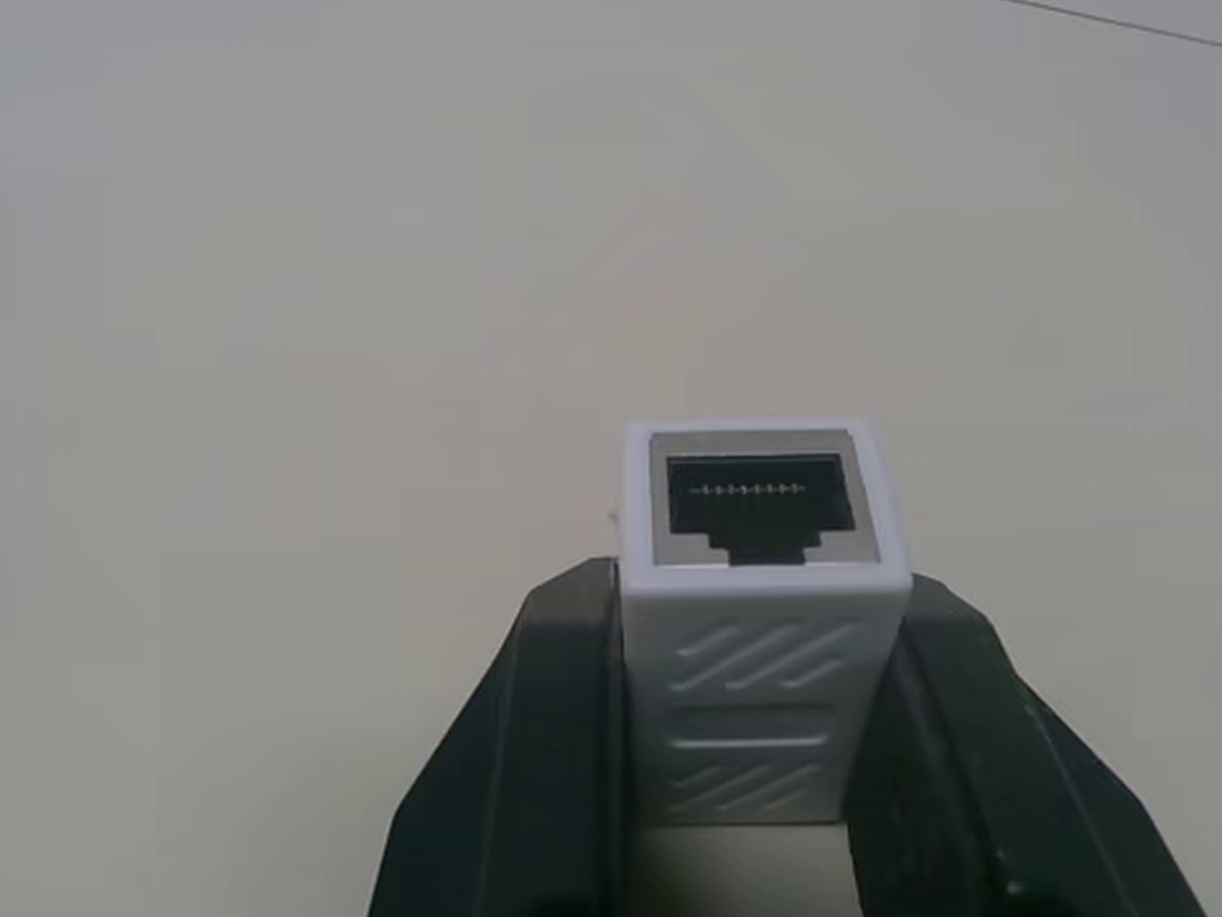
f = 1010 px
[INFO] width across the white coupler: 2 cm
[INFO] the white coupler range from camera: 7 cm
